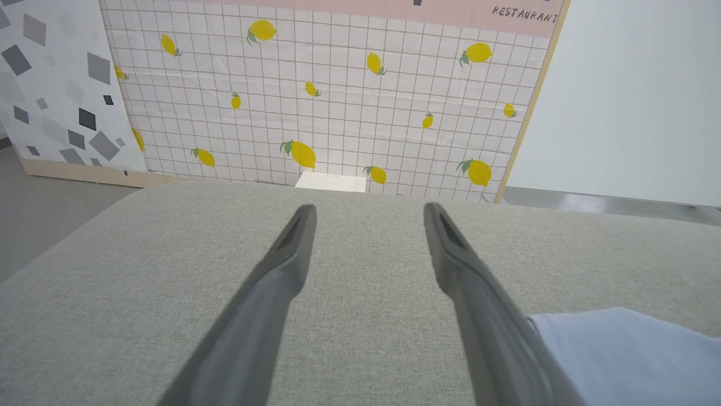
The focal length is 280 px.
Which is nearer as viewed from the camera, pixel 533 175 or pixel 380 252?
pixel 380 252

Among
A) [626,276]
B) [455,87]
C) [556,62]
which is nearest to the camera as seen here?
[626,276]

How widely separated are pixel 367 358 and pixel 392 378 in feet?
0.071

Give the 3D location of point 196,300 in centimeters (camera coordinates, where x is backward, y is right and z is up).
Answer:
(-22.8, -13.7, -9.1)

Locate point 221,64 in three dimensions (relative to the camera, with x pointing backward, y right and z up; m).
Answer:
(-0.786, -0.398, 0.374)

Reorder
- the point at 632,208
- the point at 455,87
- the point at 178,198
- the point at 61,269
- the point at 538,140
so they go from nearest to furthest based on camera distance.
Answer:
the point at 61,269
the point at 178,198
the point at 455,87
the point at 538,140
the point at 632,208

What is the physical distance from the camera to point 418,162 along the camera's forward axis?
2.972 ft

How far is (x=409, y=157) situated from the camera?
900 mm

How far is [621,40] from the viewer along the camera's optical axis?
33.28 inches

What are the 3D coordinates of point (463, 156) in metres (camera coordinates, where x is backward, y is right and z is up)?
(-0.886, 0.338, 0.118)

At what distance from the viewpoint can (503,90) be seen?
0.783 meters

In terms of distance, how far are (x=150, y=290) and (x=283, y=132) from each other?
2.319ft

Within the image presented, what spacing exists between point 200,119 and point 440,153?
0.782 meters

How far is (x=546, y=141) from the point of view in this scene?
103.0cm

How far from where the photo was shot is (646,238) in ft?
1.211

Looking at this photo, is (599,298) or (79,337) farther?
(599,298)

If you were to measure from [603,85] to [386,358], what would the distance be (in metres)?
1.207

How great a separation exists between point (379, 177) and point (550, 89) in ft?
2.205

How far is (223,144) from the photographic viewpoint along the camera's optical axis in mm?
912

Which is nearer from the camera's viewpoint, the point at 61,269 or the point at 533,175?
the point at 61,269

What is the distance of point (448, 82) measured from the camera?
78.2cm

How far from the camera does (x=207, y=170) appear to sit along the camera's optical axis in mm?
967

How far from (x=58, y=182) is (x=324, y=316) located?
1387 mm
